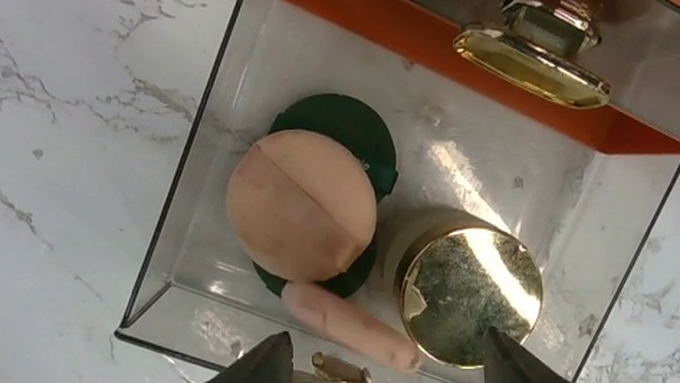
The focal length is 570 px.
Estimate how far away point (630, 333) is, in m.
0.283
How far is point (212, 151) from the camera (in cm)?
23.7
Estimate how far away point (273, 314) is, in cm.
25.5
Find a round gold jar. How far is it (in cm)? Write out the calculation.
Location: (463, 278)
Edge pixels: (401, 317), (521, 245)
Apparent size = √((521 - 401)² + (317 - 245)²) = 140 px
Real size ≈ 5.2 cm
Depth = focal length × real size / apparent size = 570 × 5.2 / 140 = 21.2 cm
